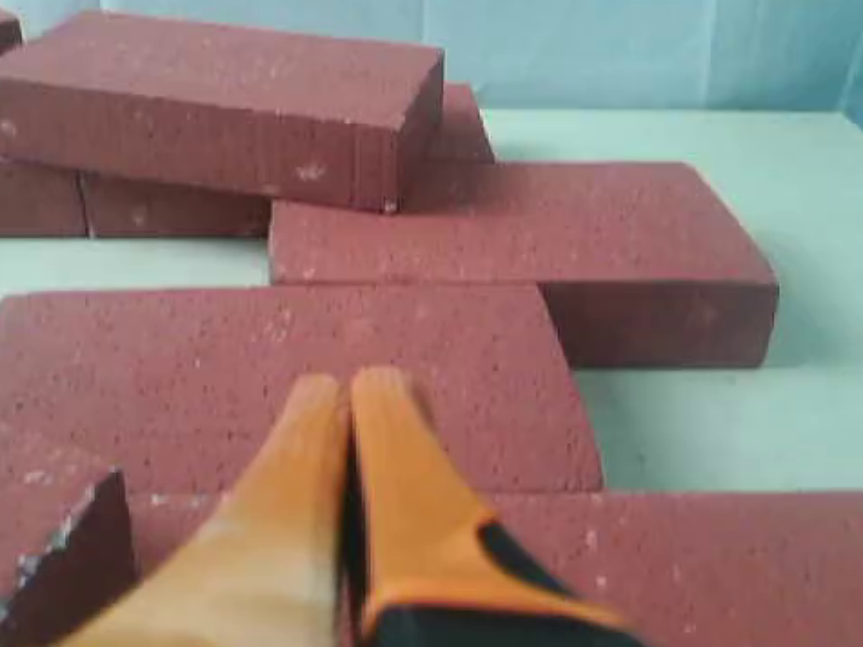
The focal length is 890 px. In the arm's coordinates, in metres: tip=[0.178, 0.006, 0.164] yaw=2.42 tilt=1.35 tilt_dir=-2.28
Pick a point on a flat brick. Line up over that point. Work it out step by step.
Flat brick: pixel (144, 368)
Spot straight below the gripper: below the image
Offset right in the image ≈ -0.084 m
Offset up in the image ≈ 0.178 m
Image right, in the arm's axes = (cos(yaw), sin(yaw)) = (cos(2.42), sin(2.42)) = (-0.751, 0.661)
Image up, in the arm's axes = (-sin(yaw), cos(yaw)) = (-0.661, -0.751)
Move = offset right · image right + offset up · image up = -0.084 · (-0.751, 0.661) + 0.178 · (-0.661, -0.751) = (-0.055, -0.189) m
New position = tip + move = (0.178, 0.006) + (-0.055, -0.189) = (0.123, -0.183) m
Distance to move = √((-0.055)² + (-0.189)²) = 0.197 m
Lined up before moving (within 0.02 m)? 0.197 ≥ 0.02, so no
